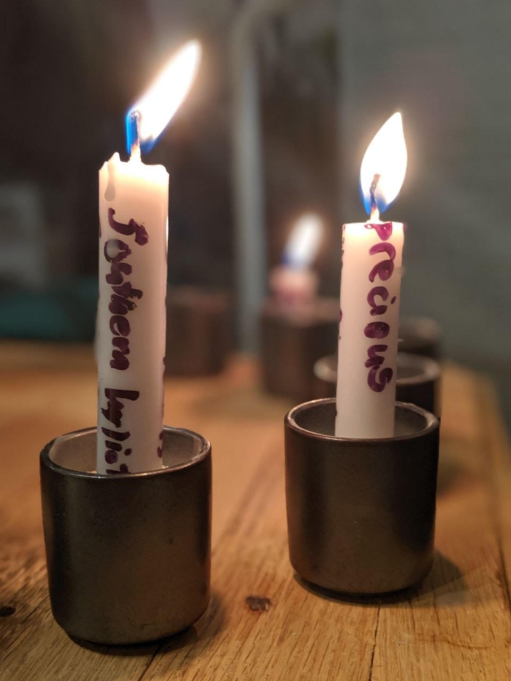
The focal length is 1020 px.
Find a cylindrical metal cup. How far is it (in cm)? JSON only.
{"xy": [126, 540], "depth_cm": 31.1}
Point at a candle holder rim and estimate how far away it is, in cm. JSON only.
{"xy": [124, 476], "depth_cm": 30.8}
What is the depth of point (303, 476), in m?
0.341
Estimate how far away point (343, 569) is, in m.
0.337
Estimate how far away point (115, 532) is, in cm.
31.1
